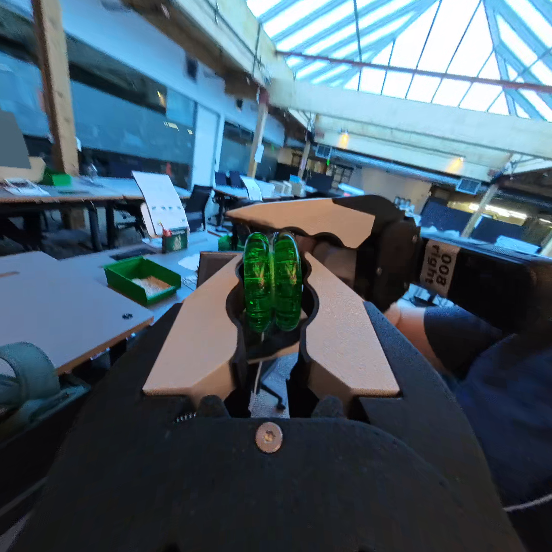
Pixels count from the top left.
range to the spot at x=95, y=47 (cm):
374.8
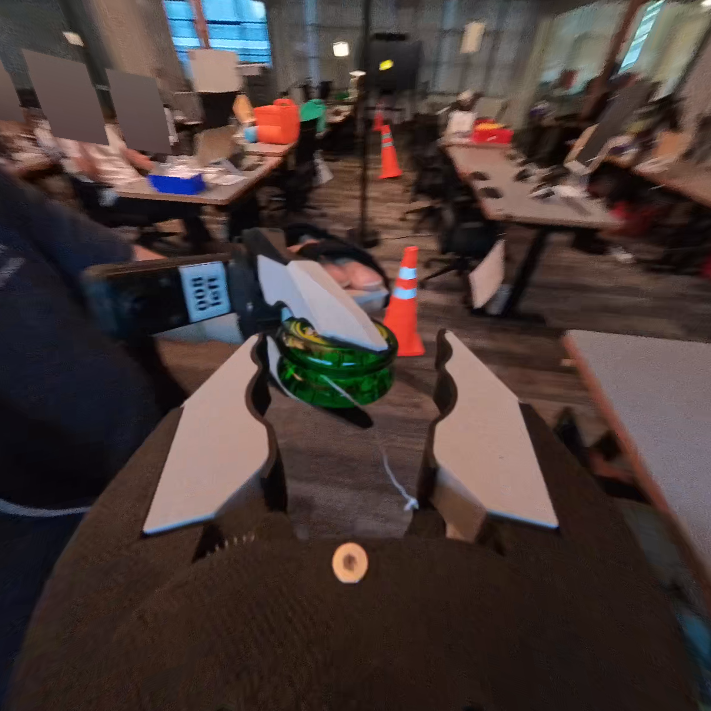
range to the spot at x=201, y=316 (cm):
21.4
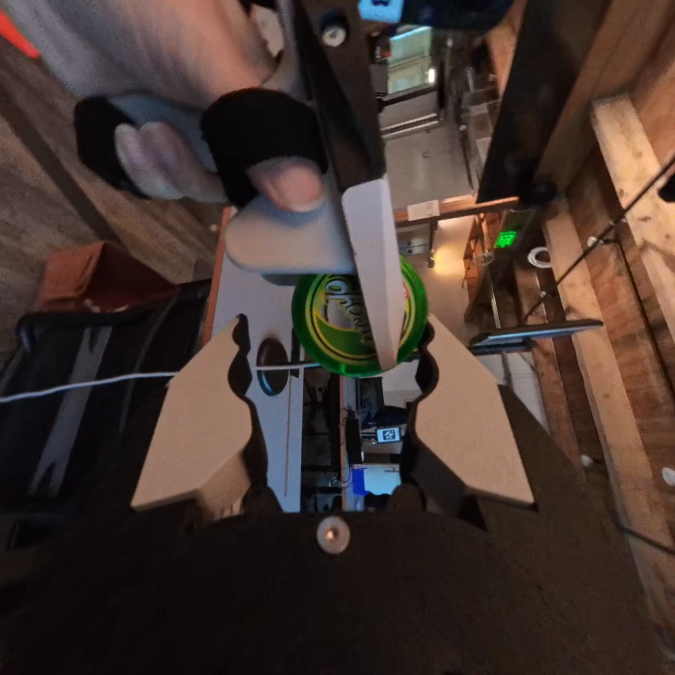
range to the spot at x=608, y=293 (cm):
302.7
